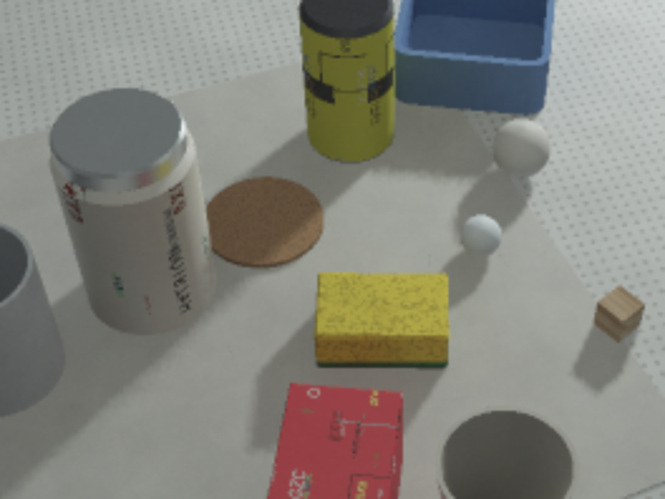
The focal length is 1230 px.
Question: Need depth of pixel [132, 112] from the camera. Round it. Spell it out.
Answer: seventy-five centimetres

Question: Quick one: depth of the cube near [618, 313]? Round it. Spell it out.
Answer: seventy-nine centimetres

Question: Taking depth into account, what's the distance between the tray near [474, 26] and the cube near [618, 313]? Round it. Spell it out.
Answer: thirty-four centimetres

